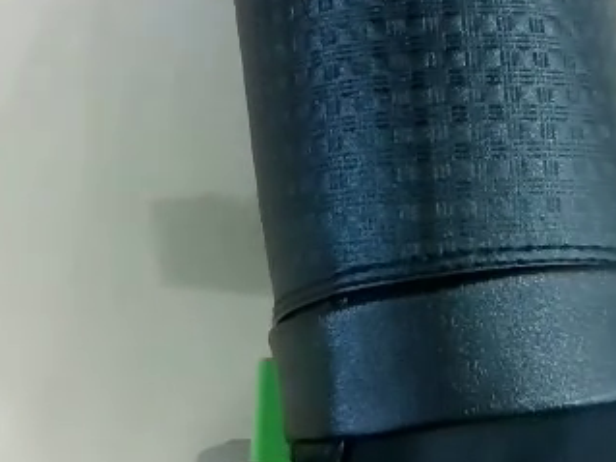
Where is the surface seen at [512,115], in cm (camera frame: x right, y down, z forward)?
(2.7, -1.5, 8.9)

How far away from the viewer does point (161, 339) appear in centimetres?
22.0

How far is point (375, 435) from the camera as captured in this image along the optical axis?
90 mm

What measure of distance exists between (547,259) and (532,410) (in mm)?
20

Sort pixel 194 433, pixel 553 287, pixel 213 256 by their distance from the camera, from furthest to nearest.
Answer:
pixel 194 433 > pixel 213 256 > pixel 553 287

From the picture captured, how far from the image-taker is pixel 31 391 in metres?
0.23

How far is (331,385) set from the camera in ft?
0.31

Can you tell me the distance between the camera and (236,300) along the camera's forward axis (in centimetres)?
21.4

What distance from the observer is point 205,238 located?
8.03 inches

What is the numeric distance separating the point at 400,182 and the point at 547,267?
0.02 meters

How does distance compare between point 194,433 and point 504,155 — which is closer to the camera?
point 504,155

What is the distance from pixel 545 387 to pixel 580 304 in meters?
0.01

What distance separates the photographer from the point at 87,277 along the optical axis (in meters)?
0.21

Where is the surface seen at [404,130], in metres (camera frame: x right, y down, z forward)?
(0.013, -0.013, 0.091)

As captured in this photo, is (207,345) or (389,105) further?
(207,345)

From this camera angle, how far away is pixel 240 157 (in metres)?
0.19

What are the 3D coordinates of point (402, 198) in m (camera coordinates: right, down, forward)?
(0.012, -0.004, 0.091)

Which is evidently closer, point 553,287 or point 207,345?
point 553,287

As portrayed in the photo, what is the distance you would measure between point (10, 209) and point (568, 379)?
0.550ft

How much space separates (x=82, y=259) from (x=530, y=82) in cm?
15.5

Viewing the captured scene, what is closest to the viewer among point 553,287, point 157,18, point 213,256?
point 553,287

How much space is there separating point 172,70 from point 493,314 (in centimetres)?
12.3

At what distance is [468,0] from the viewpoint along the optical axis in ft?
0.29
